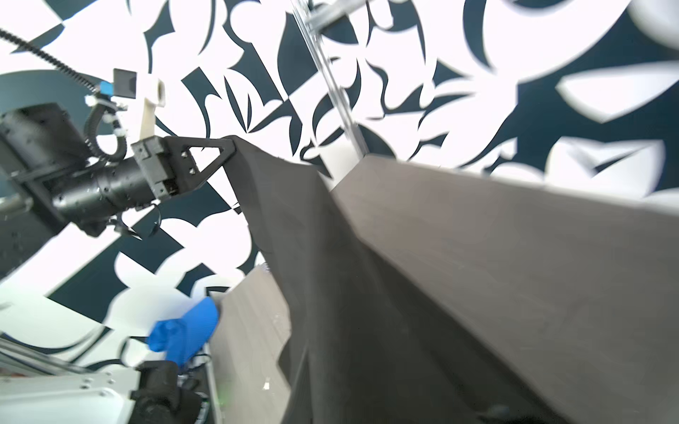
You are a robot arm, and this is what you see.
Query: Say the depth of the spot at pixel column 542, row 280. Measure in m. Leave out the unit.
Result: 0.351
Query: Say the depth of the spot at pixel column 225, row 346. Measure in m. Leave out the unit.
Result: 0.571
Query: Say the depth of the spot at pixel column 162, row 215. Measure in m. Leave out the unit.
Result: 0.627
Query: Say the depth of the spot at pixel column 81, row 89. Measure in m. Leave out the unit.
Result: 0.496
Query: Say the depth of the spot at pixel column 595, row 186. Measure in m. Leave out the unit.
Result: 0.413
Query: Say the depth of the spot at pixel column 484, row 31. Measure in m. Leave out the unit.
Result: 0.398
